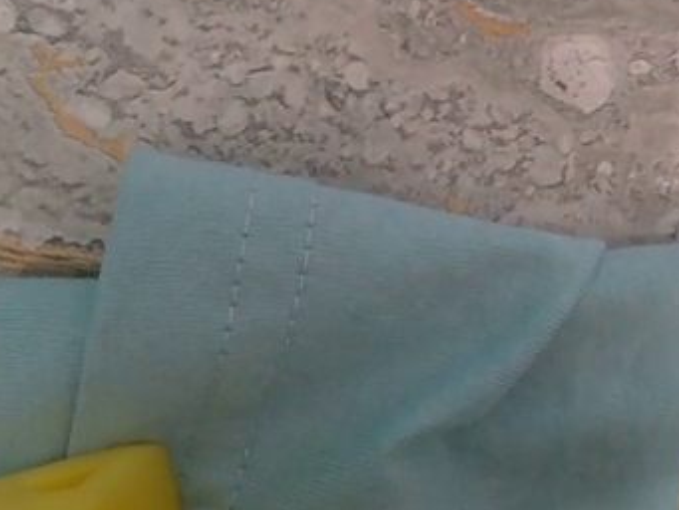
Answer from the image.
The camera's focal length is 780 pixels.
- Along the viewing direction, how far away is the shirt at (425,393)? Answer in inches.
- The depth is 3.8 inches.
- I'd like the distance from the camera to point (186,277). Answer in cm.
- I'd say 9.2 centimetres.
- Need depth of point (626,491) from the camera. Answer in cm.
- Roughly 10.3 centimetres from the viewpoint.
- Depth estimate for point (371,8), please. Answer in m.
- The depth is 0.096 metres.
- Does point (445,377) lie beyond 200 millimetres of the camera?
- no
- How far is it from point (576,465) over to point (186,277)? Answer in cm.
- Roughly 5.5 centimetres.
